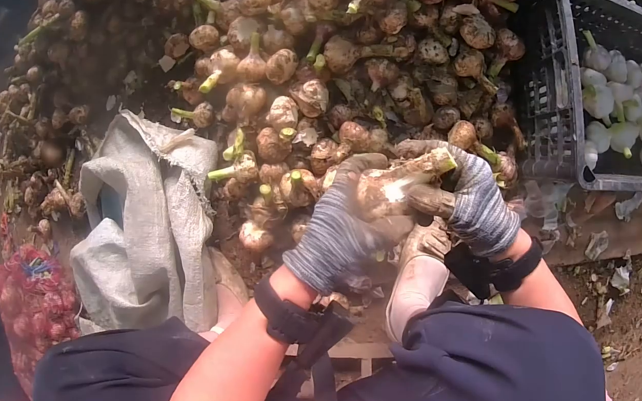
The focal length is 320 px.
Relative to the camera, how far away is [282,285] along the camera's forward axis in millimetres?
259

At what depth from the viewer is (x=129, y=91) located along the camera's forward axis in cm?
54.2

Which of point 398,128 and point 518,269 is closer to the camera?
point 518,269

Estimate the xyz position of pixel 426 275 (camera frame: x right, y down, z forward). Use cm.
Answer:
(16.1, 11.6, 45.9)

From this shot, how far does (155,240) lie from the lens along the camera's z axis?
1.454 ft

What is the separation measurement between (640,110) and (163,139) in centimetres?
89.3

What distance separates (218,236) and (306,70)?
0.33m

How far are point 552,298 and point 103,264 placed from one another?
660 mm

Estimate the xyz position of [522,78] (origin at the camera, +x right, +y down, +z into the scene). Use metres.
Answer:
(0.330, -0.214, 0.426)

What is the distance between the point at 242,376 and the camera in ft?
0.78

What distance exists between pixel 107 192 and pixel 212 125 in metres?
0.26

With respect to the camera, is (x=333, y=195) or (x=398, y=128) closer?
(x=333, y=195)

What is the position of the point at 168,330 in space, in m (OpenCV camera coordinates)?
(-0.230, 0.183, 0.395)

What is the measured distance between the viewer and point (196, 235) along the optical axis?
0.45m

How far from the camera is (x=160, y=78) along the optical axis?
1.757ft

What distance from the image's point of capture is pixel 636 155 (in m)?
0.40

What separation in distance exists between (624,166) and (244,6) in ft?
2.52

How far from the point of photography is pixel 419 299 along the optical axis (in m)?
0.44

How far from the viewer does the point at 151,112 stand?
55.5 cm

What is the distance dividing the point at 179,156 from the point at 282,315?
34.2 centimetres
